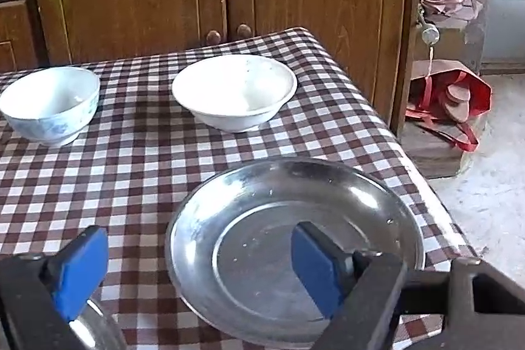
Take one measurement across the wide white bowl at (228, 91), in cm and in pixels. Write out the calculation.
Real size ≈ 14.6 cm
Edge pixels: (172, 93), (294, 93)
Size in pixels = 294 − 172 = 122 px
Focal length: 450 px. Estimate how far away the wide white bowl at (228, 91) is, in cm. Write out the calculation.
Distance = focal length × real size ÷ size in pixels = 450 × 14.6 ÷ 122 = 53.9 cm
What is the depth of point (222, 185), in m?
0.418
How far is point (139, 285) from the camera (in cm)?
34.9
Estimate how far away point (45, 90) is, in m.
0.573
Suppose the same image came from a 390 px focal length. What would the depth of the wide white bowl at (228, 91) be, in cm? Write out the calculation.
Distance = focal length × real size ÷ size in pixels = 390 × 14.6 ÷ 122 = 46.7 cm
